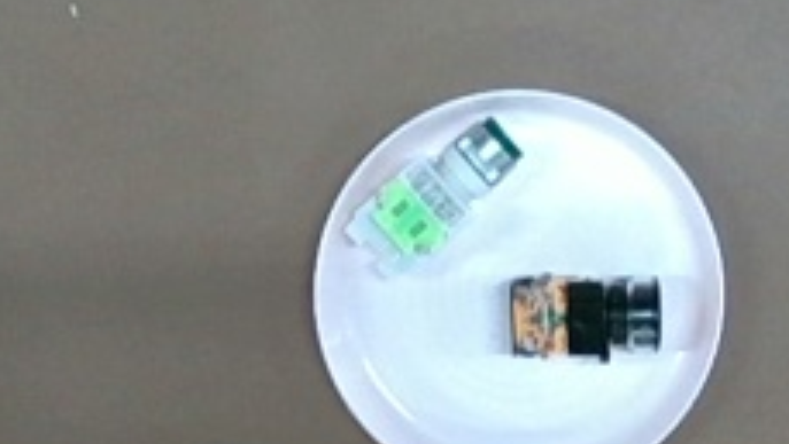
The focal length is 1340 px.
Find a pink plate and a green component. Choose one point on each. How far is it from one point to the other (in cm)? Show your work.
Pink plate: pixel (449, 414), depth: about 62.5 cm
Green component: pixel (415, 225), depth: about 58.5 cm
Offset across the image: about 8.6 cm
Depth offset = 62.5 - 58.5 = 4.0 cm
Straight-line distance = sqrt(offset across the image^2 + depth offset^2) = sqrt(8.6^2 + 4.0^2) = 9.5 cm
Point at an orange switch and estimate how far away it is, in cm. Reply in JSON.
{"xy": [583, 321], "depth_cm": 59.0}
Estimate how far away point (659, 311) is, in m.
0.59
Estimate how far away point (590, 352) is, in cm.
59.1
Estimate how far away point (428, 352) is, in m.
0.62
